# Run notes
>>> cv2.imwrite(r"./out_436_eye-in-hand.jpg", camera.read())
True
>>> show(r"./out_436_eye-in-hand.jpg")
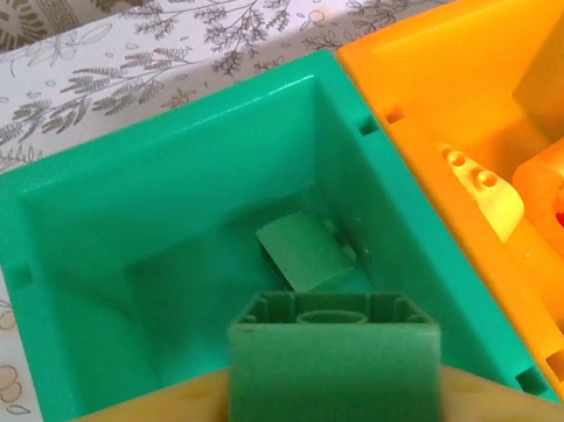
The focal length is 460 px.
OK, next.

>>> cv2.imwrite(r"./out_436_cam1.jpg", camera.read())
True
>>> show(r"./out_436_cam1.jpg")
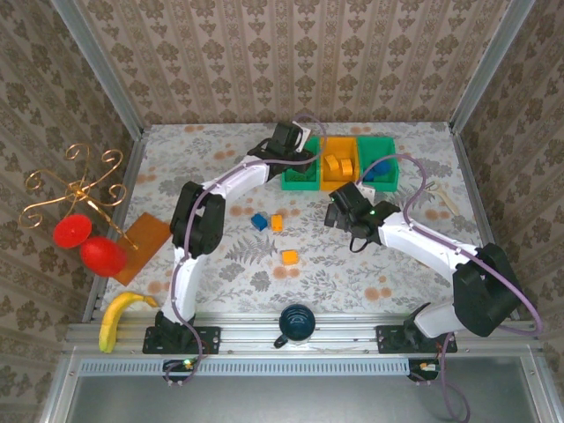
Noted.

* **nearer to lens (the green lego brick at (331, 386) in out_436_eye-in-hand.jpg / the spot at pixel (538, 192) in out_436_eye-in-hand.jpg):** the green lego brick at (331, 386) in out_436_eye-in-hand.jpg
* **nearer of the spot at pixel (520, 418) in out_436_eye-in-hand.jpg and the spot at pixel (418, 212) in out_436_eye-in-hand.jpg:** the spot at pixel (520, 418) in out_436_eye-in-hand.jpg
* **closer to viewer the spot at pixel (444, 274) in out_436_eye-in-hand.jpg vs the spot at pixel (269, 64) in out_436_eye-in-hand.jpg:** the spot at pixel (444, 274) in out_436_eye-in-hand.jpg
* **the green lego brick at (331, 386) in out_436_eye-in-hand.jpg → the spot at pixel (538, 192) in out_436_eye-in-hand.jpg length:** 0.167 m
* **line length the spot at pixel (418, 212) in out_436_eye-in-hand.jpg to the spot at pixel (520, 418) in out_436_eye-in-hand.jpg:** 0.074 m
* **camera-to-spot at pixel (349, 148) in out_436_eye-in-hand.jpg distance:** 0.154 m
